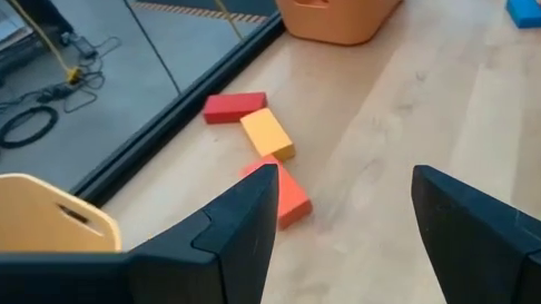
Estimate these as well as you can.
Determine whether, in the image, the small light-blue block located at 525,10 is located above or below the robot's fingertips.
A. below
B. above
B. above
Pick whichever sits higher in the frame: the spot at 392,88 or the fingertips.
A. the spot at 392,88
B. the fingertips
A. the spot at 392,88
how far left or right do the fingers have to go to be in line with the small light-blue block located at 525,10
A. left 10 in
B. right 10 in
B. right 10 in
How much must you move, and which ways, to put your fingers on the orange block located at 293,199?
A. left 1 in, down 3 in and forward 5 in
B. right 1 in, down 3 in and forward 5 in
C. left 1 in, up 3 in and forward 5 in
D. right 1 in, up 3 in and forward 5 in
A. left 1 in, down 3 in and forward 5 in
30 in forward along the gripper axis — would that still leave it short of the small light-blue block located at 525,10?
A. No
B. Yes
A. No
